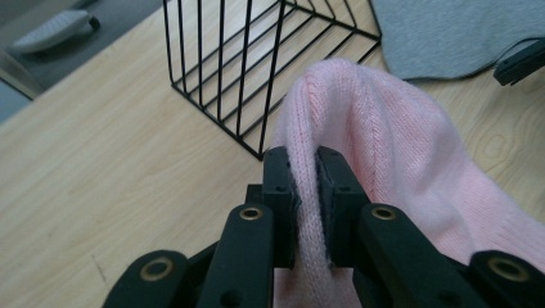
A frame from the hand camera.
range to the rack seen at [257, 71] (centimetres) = 32.0
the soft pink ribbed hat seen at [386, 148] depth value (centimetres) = 12.5
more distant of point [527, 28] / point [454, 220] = point [527, 28]
